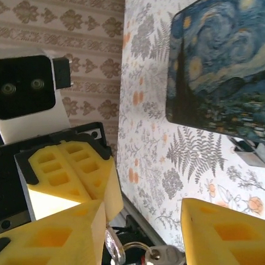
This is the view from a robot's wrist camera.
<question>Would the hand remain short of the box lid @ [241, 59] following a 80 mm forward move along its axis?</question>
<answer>yes</answer>
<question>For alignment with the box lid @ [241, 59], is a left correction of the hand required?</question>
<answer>no</answer>
